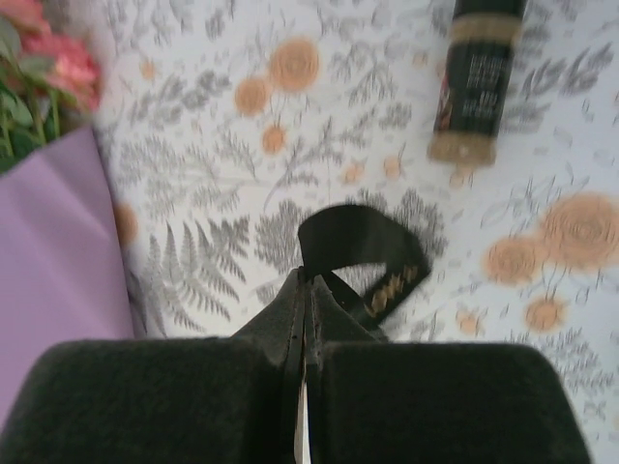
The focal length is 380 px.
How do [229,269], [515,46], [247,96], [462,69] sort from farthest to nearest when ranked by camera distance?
[229,269], [247,96], [515,46], [462,69]

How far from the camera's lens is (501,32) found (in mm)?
200

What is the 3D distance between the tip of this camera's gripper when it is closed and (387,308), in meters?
0.135

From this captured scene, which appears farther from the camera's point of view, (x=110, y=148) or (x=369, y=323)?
(x=110, y=148)

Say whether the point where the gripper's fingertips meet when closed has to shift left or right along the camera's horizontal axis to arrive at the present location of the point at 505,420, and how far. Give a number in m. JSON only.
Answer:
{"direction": "right", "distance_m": 0.017}

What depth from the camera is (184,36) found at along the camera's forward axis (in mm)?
310

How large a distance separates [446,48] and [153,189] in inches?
10.18

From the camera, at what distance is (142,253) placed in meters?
0.348

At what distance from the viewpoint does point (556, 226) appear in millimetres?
231

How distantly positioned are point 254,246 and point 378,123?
0.134 metres

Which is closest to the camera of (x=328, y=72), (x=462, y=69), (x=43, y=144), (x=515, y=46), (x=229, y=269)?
(x=462, y=69)

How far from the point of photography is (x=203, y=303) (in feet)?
1.082

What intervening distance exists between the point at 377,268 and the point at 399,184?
0.061 metres

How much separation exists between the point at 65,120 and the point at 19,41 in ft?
0.262

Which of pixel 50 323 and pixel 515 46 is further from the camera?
pixel 50 323

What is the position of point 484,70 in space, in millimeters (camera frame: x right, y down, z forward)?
(93, -87, 204)

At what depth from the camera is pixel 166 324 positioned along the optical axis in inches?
13.65

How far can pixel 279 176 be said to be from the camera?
0.292m

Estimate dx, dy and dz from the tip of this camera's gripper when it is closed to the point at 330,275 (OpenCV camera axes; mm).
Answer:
(15, 14, 128)

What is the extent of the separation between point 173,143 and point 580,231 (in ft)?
1.002

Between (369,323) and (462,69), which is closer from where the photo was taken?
(462,69)

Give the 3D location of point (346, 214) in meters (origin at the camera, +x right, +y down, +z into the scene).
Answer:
(0.025, -0.012, 0.274)

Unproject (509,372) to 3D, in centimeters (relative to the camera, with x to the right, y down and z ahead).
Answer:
(1.7, 1.2, 3.3)

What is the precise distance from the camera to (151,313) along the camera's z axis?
0.352 m

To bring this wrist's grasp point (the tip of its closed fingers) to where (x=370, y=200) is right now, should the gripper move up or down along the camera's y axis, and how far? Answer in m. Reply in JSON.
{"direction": "up", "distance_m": 0.040}

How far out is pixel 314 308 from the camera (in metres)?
0.102

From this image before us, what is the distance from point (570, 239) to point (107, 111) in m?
0.381
